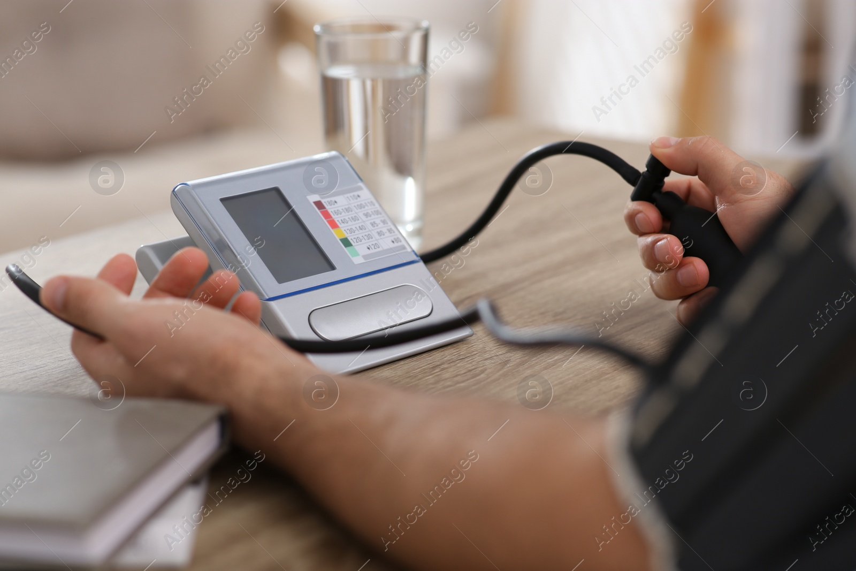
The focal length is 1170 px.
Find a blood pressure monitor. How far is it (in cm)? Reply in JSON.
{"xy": [311, 255], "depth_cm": 58.0}
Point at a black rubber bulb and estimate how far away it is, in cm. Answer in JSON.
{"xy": [688, 223], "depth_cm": 60.6}
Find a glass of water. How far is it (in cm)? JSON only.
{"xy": [379, 108], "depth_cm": 67.6}
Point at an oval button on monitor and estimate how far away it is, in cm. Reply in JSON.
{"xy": [371, 312], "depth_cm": 56.9}
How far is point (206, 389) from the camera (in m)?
0.47
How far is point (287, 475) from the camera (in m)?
0.47
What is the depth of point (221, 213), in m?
0.57
